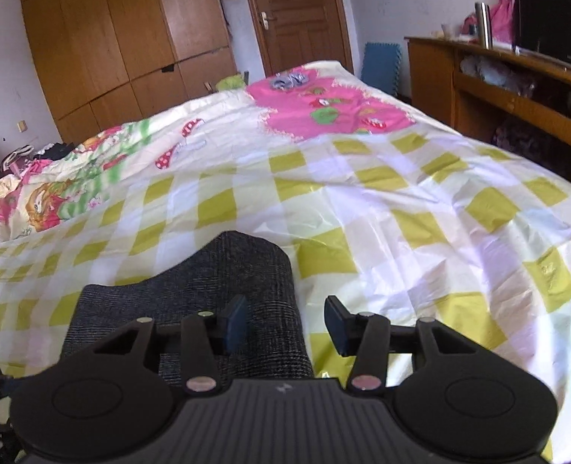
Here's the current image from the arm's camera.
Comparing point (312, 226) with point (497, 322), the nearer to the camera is point (497, 322).
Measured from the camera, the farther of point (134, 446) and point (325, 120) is point (325, 120).
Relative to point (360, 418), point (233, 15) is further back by 189.7 centimetres.
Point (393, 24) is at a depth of 158.4 centimetres.
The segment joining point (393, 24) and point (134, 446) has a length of 239.5 centimetres.
